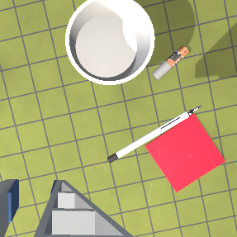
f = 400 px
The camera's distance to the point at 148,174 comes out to 45.6 cm.
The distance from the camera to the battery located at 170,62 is 43.1 cm.
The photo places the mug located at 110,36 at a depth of 43.0 cm.
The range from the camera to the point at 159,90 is 44.5 cm.
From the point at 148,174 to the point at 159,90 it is 9.5 cm.
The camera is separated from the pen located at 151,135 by 44.3 cm.
